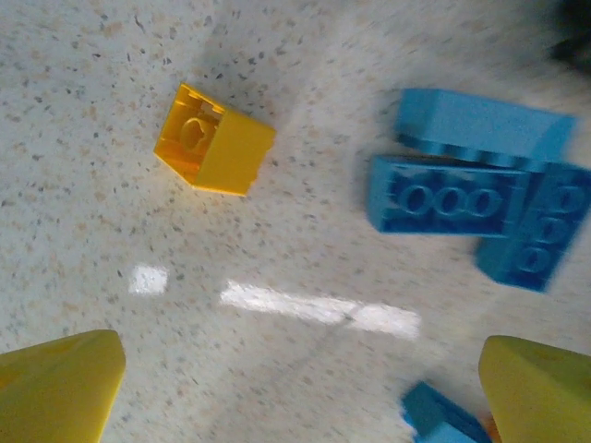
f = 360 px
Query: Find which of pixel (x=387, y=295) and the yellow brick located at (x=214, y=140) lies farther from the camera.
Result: Pixel (x=387, y=295)
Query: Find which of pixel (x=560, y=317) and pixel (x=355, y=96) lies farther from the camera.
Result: Pixel (x=560, y=317)
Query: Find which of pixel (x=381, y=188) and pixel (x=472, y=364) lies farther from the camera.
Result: Pixel (x=472, y=364)
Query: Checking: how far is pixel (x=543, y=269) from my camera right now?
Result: Approximately 179 mm
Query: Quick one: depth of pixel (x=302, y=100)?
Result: Approximately 157 mm
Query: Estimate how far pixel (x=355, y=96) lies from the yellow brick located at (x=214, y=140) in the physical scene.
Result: Approximately 69 mm
